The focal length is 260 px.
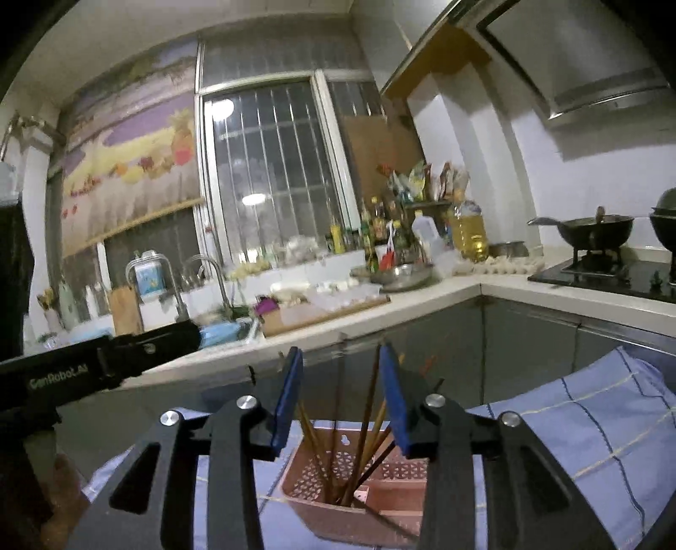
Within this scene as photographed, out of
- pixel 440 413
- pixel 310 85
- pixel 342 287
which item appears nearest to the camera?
pixel 440 413

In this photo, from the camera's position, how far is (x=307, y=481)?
22.8 centimetres

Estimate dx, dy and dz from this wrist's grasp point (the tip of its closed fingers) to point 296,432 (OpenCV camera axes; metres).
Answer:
(-0.081, 0.222, 0.284)

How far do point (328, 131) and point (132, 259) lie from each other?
4.114ft

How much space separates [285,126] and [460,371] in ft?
5.048

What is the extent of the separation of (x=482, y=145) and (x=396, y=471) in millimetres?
1337

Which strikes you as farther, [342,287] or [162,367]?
[342,287]

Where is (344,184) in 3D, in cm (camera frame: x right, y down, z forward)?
(2.3, -53.4, 125.3)

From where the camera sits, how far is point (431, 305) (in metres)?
0.726

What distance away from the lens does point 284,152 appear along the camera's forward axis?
1.327 metres

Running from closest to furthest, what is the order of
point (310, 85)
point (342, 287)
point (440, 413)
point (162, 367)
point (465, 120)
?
point (440, 413) < point (162, 367) < point (342, 287) < point (465, 120) < point (310, 85)

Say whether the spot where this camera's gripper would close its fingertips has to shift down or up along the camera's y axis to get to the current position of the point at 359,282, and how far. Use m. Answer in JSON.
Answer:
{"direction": "up", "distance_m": 0.058}

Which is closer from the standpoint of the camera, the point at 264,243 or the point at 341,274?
the point at 341,274

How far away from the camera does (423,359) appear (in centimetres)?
73.7

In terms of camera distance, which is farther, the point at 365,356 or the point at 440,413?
the point at 365,356

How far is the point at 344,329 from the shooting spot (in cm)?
66.9

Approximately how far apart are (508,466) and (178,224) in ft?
4.618

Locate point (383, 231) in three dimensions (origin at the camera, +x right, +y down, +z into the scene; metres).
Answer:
(0.214, -0.283, 1.247)

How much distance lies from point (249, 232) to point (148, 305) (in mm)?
653

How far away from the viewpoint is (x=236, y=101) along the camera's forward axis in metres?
1.193

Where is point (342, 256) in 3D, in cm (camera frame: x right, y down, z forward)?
(0.9, -15.1, 120.3)

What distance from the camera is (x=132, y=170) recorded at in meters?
0.955

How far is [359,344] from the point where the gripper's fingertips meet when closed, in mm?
565

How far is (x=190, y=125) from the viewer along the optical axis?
3.361 feet

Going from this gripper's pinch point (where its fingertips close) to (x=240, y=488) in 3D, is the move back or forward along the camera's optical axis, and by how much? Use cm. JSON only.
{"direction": "back", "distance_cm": 8.4}

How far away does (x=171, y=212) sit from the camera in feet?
3.486

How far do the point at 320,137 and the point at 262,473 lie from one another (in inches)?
62.34
